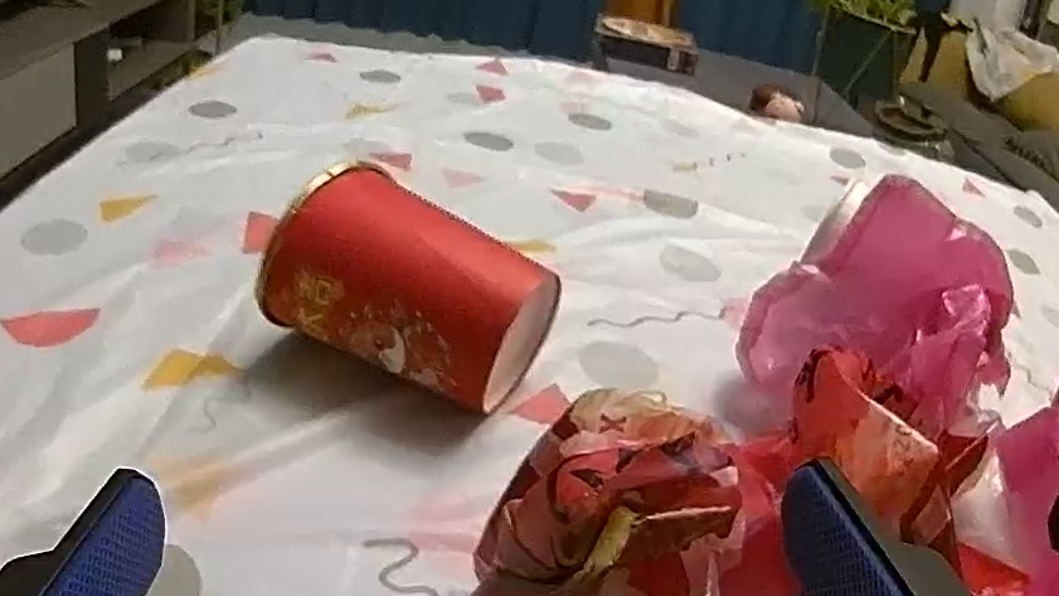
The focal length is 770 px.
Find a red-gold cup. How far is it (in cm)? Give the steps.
Location: (367, 265)
Edges: (375, 363), (442, 209)
Size in the image = √((442 - 375)² + (363 - 209)²) = 168 px
True size ≈ 5.6 cm
Depth = focal length · true size / size in the image = 770 · 5.6 / 168 = 25.7 cm
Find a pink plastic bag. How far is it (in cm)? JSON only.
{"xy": [912, 287], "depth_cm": 22.8}
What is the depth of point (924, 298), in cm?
22.2
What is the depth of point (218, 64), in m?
0.559
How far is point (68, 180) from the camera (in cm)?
36.6
